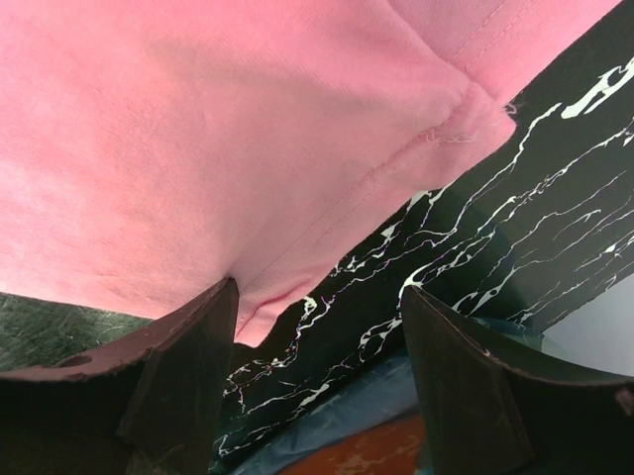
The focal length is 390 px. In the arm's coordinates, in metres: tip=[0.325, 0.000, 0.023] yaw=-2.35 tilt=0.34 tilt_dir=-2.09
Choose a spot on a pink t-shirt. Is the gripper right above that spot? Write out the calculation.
Pink t-shirt: at (192, 142)
Spot straight below the gripper: (306, 269)
Gap right in the picture ≈ -0.030 m
Gap up in the picture ≈ 0.063 m
Picture right, in the arm's axes = (cos(yaw), sin(yaw)) = (cos(-2.35), sin(-2.35)) = (-0.703, -0.711)
Picture up, in the arm's axes = (-sin(yaw), cos(yaw)) = (0.711, -0.703)
Move = gap right · picture right + gap up · picture up = -0.030 · (-0.703, -0.711) + 0.063 · (0.711, -0.703) = (0.066, -0.023) m
Goal = tip + move = (0.325, 0.000) + (0.066, -0.023) = (0.391, -0.023) m
Distance to move = √(0.066² + (-0.023)²) = 0.070 m
Lined up (within 0.02 m)? 0.070 ≥ 0.02, so no
